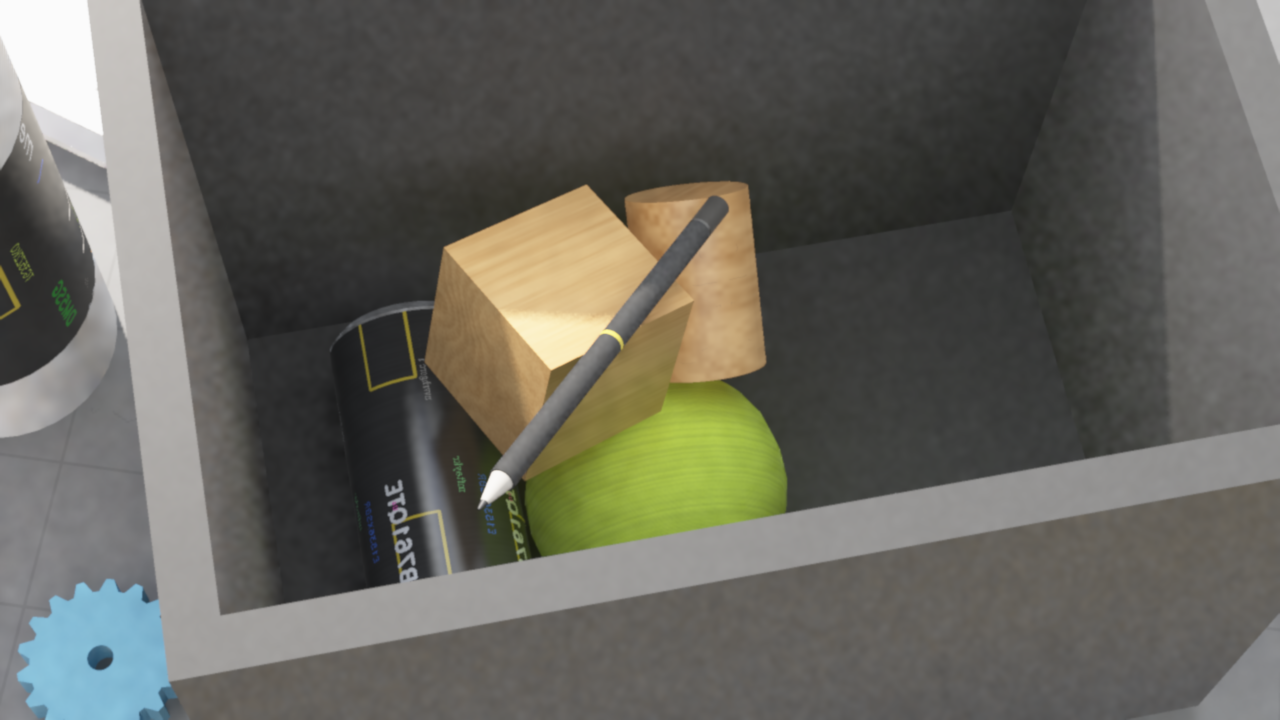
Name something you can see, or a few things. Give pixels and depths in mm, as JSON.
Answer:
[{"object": "cylinder", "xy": [708, 278], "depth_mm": 691}, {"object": "gear", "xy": [91, 641], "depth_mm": 744}]

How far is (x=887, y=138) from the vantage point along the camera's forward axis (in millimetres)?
759

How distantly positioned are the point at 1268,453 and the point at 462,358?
238 mm

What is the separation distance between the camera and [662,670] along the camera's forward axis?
59.6 cm

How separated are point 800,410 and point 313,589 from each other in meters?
0.175

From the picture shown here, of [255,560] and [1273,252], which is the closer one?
[1273,252]

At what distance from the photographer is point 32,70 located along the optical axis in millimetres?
813

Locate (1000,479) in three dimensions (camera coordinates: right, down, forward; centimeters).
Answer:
(8.6, 2.8, 55.1)

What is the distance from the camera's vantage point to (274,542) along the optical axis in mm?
761

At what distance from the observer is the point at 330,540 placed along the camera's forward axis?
2.526ft

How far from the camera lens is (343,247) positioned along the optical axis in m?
0.753

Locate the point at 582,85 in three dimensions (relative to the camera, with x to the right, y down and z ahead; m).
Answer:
(-0.017, -0.082, 0.690)

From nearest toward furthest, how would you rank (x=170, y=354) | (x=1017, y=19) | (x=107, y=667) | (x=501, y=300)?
(x=170, y=354) → (x=501, y=300) → (x=1017, y=19) → (x=107, y=667)

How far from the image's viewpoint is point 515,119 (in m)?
0.700

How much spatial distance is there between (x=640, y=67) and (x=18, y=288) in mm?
202

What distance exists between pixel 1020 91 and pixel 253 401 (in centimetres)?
27.3

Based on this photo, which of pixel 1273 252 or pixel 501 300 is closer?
pixel 1273 252

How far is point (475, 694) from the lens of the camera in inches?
22.94
